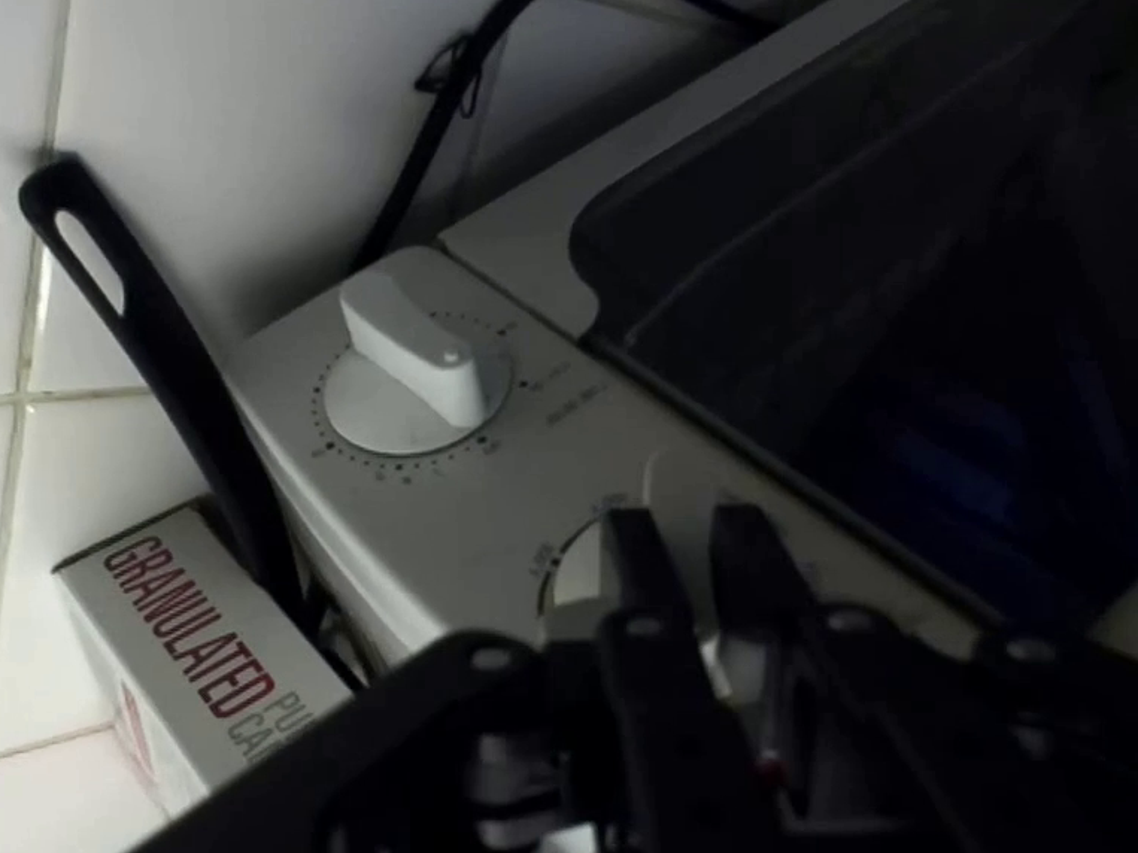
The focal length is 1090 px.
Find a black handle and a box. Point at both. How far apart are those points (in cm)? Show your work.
Black handle: pixel (60, 190), depth ≈ 22.2 cm
Box: pixel (219, 682), depth ≈ 25.4 cm
Difference in the image plane ≈ 11.0 cm
Depth difference = 25.4 − 22.2 = 3.2 cm
Straight-line distance = √(difference in the image plane² + depth difference²) = √(11.0² + 3.2²) = 11.5 cm
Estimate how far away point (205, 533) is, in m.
0.287
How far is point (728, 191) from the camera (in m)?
0.275
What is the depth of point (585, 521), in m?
0.202
